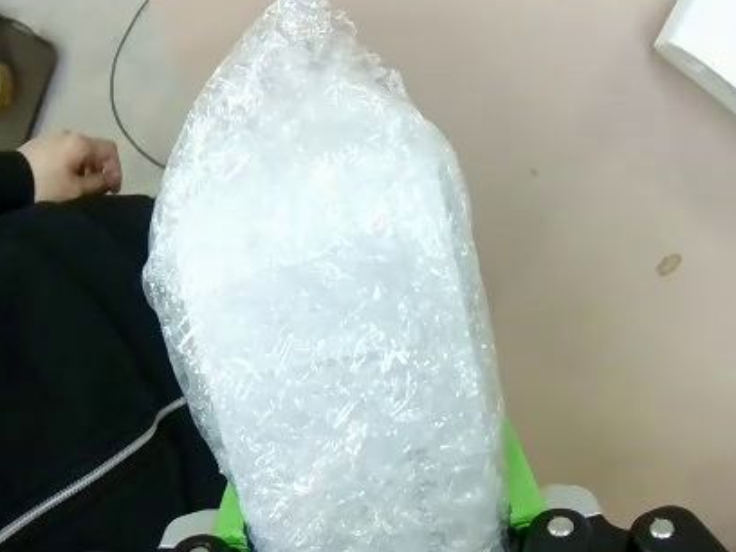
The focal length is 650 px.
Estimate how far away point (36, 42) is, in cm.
139.3
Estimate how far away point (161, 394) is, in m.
0.43
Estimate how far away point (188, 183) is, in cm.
10.4
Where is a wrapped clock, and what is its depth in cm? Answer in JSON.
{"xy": [329, 376], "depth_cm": 10.4}
